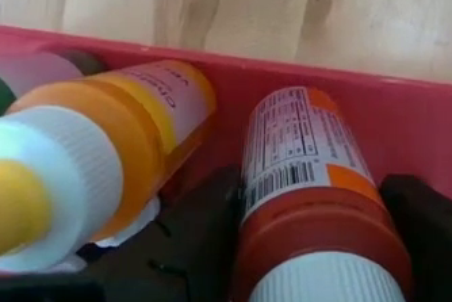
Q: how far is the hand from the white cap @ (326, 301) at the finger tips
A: 0.048 meters
